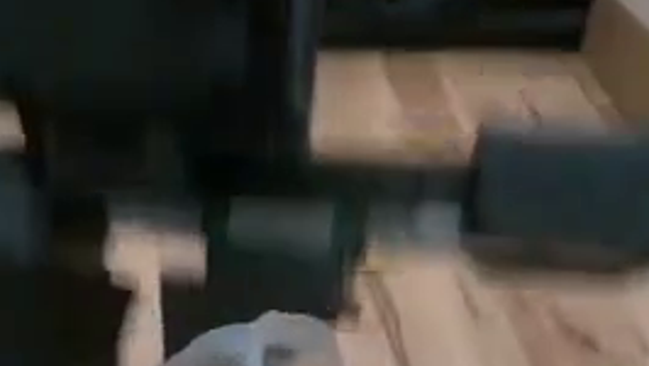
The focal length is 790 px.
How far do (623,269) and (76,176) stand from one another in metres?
0.087

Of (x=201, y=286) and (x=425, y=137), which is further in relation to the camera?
(x=425, y=137)

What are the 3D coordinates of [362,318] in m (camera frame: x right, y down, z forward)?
(0.016, 0.062, 0.365)

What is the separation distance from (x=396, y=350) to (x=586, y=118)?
24.5 centimetres

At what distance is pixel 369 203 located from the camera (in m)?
0.132

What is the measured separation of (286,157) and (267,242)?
0.014 meters

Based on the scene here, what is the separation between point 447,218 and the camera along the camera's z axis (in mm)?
132

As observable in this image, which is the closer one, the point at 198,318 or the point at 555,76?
the point at 198,318

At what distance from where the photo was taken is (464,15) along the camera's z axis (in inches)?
23.47

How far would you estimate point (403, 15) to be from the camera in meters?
0.585

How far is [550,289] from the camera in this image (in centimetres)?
39.2

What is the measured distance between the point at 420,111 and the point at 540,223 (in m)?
0.399

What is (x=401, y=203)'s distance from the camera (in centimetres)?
13.3

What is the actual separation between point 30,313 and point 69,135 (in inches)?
1.32

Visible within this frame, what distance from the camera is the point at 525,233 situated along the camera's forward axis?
12.9cm

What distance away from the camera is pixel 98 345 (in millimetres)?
133

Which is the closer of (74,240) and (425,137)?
(74,240)

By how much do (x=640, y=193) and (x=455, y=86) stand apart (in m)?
0.431

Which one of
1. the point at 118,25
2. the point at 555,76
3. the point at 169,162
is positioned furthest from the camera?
the point at 555,76

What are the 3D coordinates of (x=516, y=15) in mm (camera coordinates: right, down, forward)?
(129, -114, 606)

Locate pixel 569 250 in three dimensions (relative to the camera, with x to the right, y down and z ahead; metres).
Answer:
(0.037, 0.011, 0.130)

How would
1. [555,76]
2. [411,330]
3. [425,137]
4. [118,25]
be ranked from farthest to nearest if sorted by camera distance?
[555,76] → [425,137] → [411,330] → [118,25]

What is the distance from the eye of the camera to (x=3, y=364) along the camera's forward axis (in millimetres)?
131
